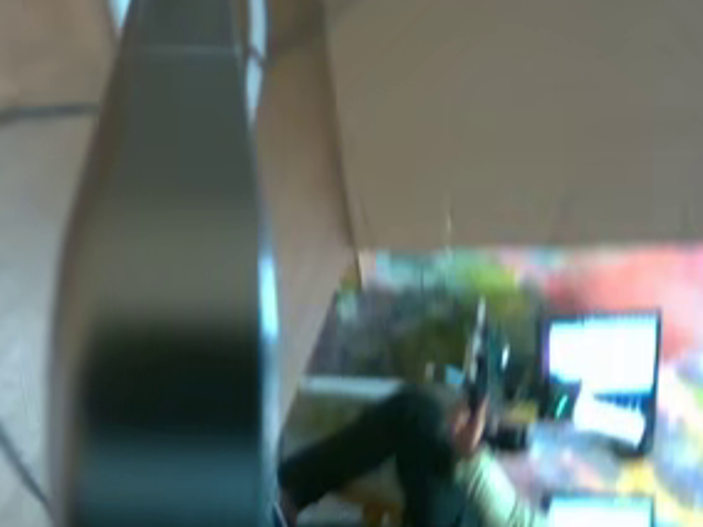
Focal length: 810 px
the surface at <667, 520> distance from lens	9.3 ft
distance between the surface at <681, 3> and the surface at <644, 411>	6.6 ft
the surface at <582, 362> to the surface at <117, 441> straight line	8.5 ft
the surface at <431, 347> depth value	8.1 ft
